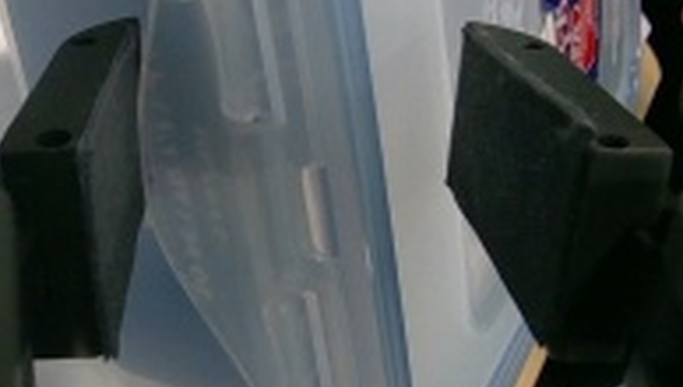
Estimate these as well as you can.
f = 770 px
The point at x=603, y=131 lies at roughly 81 mm from the camera.
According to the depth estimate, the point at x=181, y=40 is 103 mm from the camera.
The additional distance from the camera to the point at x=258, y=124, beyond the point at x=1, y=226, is 32 mm.
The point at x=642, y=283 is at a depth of 83 mm.
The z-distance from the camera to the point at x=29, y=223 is 78 mm.
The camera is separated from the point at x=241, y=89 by 101 mm.
